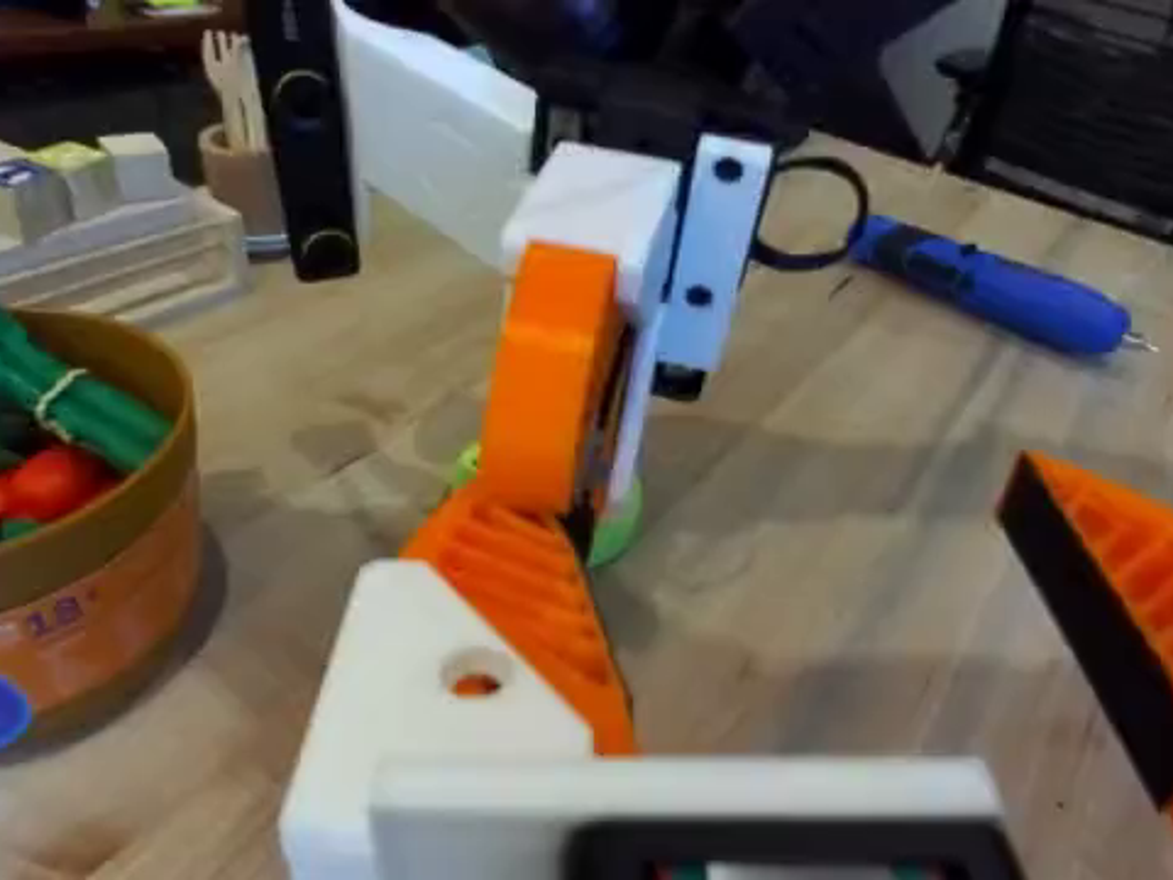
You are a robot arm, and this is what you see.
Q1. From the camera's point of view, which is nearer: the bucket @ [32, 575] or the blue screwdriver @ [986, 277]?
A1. The closer one is the bucket.

